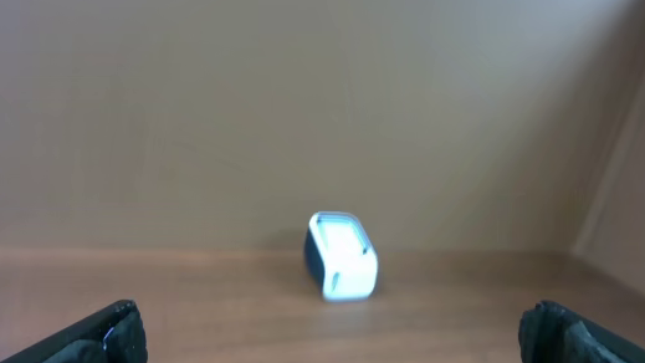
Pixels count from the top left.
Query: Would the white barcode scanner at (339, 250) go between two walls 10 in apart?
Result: Yep
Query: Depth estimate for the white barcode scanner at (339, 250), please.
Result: It's about 61.7 cm away.
